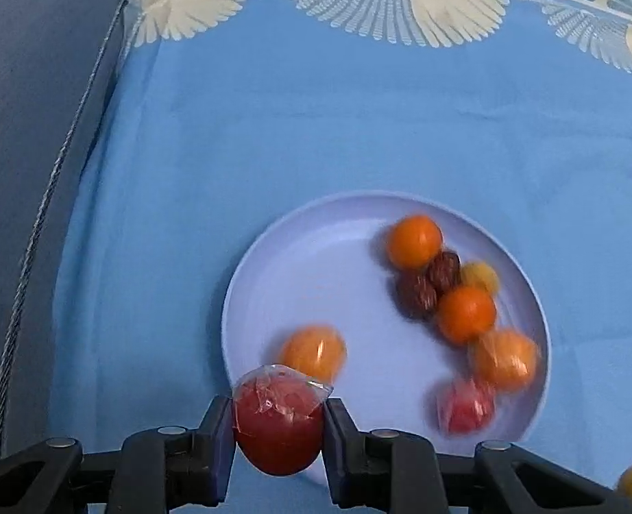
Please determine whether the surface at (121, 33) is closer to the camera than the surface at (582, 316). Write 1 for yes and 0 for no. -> 0
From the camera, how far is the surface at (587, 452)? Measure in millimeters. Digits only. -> 270
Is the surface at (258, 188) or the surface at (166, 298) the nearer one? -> surface at (166, 298)
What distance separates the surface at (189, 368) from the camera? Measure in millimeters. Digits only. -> 282
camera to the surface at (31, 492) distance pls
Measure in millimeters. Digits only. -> 67
